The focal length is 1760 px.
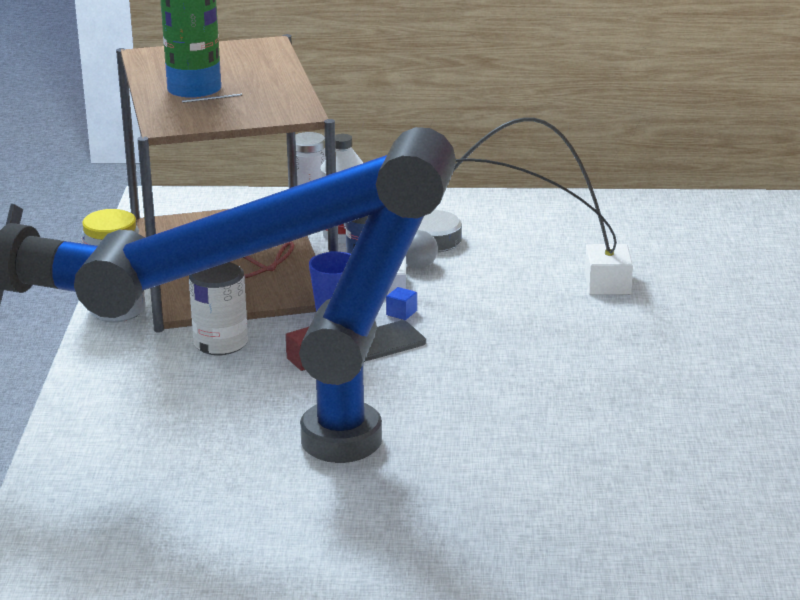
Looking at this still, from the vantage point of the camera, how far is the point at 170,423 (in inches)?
87.99

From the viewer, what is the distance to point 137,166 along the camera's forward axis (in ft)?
15.35

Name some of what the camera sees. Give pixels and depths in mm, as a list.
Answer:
- ball [422, 250]: 2575 mm

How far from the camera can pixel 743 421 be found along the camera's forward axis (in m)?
2.23

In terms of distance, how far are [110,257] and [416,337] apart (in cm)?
51.3

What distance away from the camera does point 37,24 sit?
5.70 meters

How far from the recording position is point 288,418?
2243mm

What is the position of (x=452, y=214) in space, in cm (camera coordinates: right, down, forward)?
(8.0, -13.0, 269.3)

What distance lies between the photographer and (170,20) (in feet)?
7.88

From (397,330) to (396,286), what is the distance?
0.12m

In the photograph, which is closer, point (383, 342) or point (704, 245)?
point (383, 342)

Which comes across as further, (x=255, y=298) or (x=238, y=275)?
(x=255, y=298)

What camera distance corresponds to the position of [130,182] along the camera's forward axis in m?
2.71

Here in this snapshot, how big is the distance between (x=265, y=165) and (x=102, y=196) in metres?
1.52

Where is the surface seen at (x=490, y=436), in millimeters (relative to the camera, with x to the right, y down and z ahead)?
(113, 170, 2200)

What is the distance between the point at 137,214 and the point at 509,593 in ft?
3.52

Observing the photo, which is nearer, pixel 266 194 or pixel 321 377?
pixel 321 377

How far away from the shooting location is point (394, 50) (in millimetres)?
2974
